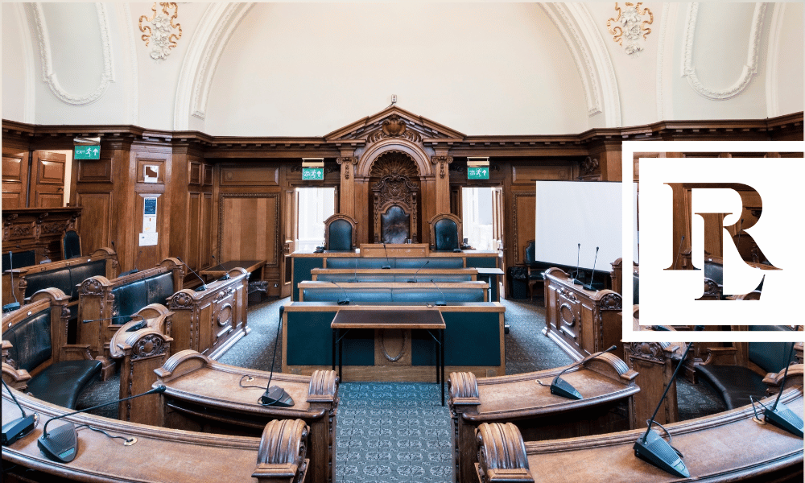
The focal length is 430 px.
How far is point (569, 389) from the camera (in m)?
2.32
